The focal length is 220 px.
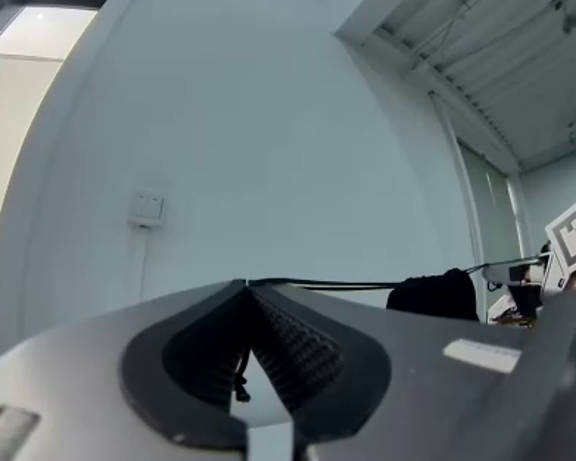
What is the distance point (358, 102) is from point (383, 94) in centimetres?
31.6

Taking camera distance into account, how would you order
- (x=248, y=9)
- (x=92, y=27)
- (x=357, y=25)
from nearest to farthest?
(x=92, y=27) → (x=248, y=9) → (x=357, y=25)

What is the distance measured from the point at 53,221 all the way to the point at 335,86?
118.9cm

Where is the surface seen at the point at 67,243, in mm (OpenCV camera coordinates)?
(-502, 66, 372)

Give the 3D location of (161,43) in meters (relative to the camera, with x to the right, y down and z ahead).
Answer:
(-0.430, -0.642, 0.506)

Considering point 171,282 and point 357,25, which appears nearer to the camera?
point 171,282

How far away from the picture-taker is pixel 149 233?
0.480m

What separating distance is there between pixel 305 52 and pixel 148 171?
0.937 m

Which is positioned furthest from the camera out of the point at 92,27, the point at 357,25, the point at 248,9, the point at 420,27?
the point at 420,27

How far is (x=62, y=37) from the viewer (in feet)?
1.725

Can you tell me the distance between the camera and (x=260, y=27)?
74.2 cm

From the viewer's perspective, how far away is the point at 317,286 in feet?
2.312

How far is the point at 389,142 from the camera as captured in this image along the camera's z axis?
105.1cm

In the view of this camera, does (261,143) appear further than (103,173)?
Yes

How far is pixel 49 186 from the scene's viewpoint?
0.345 meters

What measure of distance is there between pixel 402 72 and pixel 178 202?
1865 millimetres

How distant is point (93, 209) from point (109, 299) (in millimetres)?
219

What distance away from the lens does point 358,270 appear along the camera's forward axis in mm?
804

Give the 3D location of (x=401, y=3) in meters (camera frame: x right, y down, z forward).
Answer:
(0.911, -1.487, 0.996)

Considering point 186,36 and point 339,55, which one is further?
point 339,55

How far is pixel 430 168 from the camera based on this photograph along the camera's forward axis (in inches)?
49.31

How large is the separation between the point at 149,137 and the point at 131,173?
11.5 cm

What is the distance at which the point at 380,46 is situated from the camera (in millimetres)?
1194
